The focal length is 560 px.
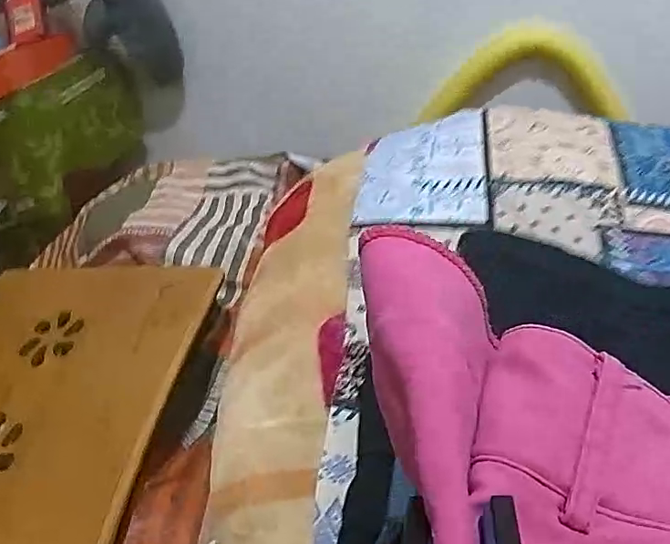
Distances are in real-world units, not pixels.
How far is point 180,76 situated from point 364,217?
1.07 m

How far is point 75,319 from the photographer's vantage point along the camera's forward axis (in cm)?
53.6

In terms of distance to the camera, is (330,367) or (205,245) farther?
(205,245)

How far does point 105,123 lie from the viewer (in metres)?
1.26

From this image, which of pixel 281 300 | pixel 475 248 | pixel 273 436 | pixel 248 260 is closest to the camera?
pixel 475 248

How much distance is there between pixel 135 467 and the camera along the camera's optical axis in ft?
1.27

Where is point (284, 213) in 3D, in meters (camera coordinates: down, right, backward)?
(-0.062, -0.053, -0.586)

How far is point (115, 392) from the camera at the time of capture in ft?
1.47

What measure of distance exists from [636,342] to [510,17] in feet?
3.46

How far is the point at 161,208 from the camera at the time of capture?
74.4 cm

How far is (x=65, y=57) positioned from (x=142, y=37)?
0.636ft

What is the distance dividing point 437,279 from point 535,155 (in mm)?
443

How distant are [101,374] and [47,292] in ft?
0.59

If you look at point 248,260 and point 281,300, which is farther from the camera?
point 248,260

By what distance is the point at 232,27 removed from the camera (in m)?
1.27

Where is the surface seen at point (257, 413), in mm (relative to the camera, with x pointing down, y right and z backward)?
(97, -57, -388)

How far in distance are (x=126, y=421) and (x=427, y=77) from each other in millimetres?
1072

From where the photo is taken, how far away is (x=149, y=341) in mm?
494

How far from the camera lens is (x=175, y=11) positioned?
126.7 centimetres

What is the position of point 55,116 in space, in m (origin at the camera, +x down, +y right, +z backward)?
(-0.355, -0.618, -1.082)

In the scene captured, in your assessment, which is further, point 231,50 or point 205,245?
point 231,50

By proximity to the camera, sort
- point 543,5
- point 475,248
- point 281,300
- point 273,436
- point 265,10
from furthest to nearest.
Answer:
point 265,10
point 543,5
point 281,300
point 273,436
point 475,248

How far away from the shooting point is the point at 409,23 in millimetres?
1185
